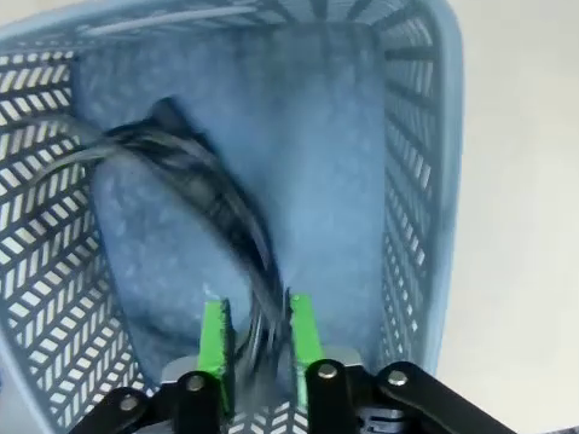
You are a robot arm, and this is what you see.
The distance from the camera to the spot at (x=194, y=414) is 9.2 cm.
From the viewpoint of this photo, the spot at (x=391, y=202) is 25.4 cm away.
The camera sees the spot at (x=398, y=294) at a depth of 23.6 cm.
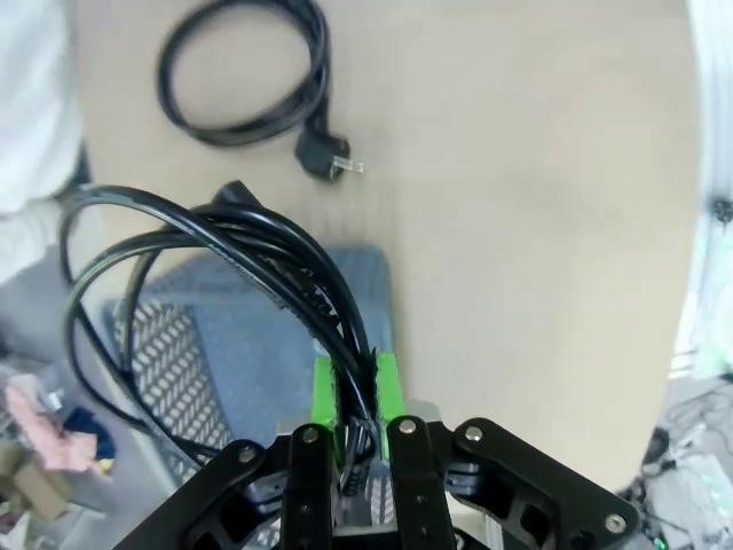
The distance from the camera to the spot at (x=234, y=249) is 11.8 cm.
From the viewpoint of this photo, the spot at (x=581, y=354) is 37.1 cm away.
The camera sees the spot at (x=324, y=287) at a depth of 13.7 cm.
